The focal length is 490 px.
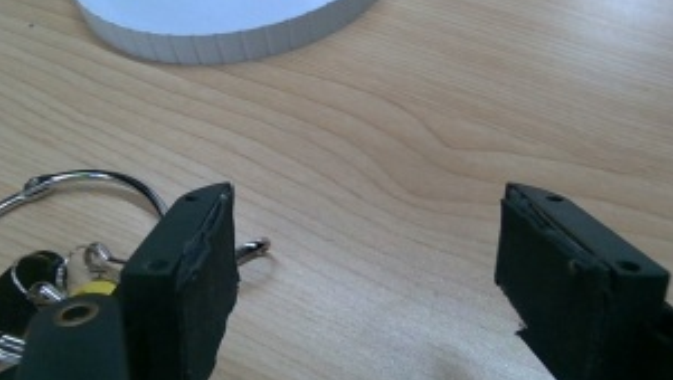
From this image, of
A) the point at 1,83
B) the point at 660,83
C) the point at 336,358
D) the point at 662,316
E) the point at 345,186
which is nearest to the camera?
the point at 662,316

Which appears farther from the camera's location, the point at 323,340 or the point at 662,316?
the point at 323,340

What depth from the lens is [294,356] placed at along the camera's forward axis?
0.136 metres

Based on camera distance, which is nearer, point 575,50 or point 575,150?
point 575,150

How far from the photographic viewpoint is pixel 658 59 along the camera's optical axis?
0.653ft

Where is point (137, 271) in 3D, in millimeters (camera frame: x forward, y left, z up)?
(67, 28, -11)

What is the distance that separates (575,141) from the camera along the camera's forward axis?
0.579 ft

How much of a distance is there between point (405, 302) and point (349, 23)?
0.444ft

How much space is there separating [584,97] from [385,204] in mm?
92

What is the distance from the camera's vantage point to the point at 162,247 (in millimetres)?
74

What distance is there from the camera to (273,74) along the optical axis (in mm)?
205

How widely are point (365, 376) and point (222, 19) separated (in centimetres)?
15.6

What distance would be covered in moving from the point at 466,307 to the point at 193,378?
9.2 centimetres

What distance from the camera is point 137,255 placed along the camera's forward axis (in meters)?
0.072

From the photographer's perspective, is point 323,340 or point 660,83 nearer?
point 323,340

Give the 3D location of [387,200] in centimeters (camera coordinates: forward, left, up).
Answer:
(16.5, -1.7, -0.3)

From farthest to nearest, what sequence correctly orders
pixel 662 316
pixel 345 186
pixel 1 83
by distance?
1. pixel 1 83
2. pixel 345 186
3. pixel 662 316

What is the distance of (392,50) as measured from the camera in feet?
0.688

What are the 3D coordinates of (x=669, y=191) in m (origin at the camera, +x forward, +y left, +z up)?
(0.163, -0.110, 0.000)

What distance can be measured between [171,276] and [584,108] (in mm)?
172

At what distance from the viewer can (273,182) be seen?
0.172 metres

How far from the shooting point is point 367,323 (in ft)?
0.463

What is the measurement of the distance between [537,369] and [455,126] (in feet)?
0.294
